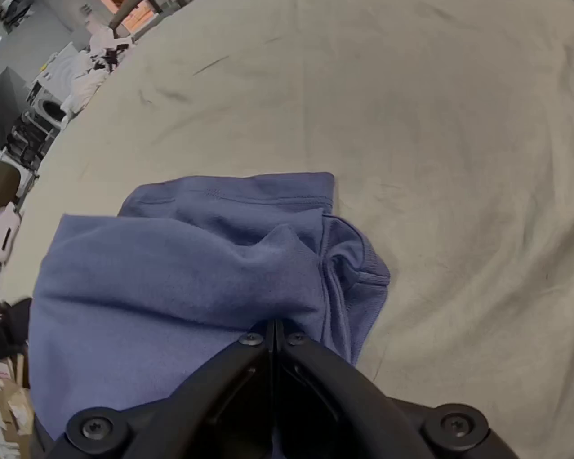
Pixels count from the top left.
The point at (185,157) is more remote from the camera than the point at (198,333) by 7.5 cm.
The point at (225,86) is at a depth of 21.6 cm.
The point at (453,308) is at a depth of 8.7 cm.
